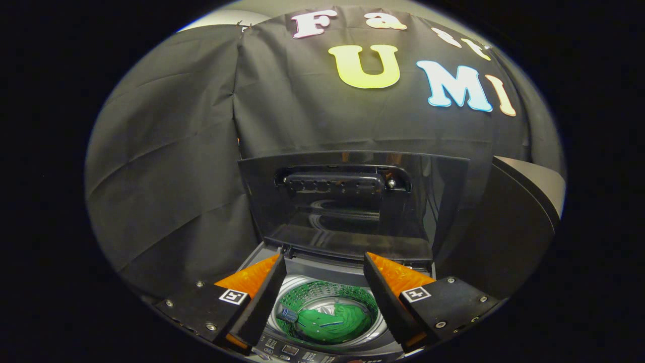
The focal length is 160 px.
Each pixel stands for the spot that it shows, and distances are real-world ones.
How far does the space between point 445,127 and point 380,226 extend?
63.9cm

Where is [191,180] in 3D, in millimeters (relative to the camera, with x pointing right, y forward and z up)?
(-530, 485, 33)

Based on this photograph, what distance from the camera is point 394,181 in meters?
0.20

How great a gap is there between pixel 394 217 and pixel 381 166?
94 millimetres

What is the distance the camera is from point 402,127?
0.60 m

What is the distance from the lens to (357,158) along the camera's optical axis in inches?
7.97

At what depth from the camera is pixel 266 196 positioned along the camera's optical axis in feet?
0.94

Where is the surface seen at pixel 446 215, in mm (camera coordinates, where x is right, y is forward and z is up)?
(176, 195, -45)

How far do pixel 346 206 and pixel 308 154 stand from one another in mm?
103

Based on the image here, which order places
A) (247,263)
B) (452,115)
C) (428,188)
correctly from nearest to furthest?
(428,188)
(247,263)
(452,115)

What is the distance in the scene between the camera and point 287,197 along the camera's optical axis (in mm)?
271

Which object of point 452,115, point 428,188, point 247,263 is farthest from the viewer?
point 452,115

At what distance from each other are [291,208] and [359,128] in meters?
0.51

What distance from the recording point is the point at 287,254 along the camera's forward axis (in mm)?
296

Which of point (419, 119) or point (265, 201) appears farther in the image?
point (419, 119)

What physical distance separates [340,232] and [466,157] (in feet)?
2.35

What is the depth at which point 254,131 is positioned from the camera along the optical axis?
613 millimetres

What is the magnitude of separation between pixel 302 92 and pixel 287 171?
0.56 metres

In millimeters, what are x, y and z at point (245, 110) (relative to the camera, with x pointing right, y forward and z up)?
(-353, 577, 384)

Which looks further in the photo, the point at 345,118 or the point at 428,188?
the point at 345,118

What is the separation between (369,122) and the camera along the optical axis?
2.024 ft

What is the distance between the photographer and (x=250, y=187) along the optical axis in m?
0.29
